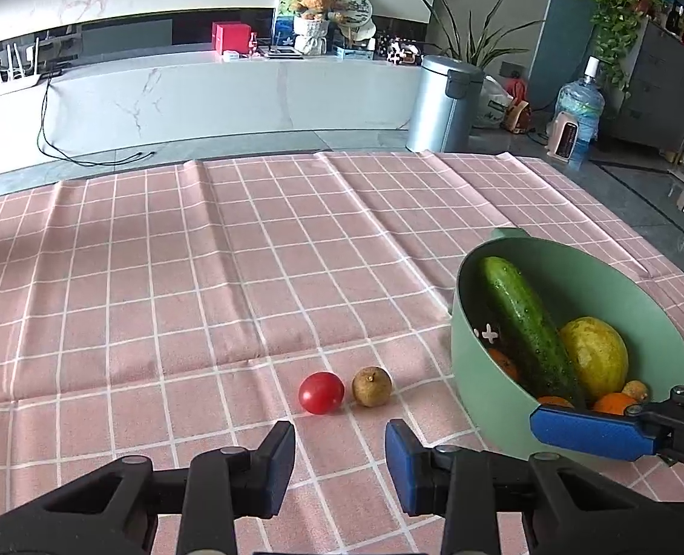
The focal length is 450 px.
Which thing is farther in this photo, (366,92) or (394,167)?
(366,92)

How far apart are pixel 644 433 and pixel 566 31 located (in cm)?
281.1

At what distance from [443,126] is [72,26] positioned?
1499mm

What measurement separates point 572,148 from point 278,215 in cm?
207.4

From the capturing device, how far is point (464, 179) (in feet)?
1.98

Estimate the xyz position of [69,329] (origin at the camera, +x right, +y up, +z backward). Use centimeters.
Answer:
(-21.0, -3.5, -30.1)

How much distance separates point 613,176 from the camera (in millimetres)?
2130

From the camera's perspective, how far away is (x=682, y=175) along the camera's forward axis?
2.72m

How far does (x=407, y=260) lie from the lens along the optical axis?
423 millimetres

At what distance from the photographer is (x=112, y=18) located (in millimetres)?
1381

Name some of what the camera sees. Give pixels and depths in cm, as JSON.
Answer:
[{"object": "yellow-green fruit", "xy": [595, 357], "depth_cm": 28.2}, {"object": "cherry tomato", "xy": [321, 392], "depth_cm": 27.0}, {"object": "small brown fruit", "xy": [371, 385], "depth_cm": 27.6}, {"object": "desk", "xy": [108, 295], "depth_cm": 33.8}, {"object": "cucumber", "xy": [522, 327], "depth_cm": 28.6}, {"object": "green bowl", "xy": [465, 343], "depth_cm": 25.2}]

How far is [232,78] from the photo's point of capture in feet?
4.96

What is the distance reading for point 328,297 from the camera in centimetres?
36.9

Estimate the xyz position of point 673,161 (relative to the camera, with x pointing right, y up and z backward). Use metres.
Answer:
(2.728, 1.047, -2.917)

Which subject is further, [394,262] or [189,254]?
[394,262]

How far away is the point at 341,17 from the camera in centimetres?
167.4

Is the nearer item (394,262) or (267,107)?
(394,262)

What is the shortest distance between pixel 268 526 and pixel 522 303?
0.21m
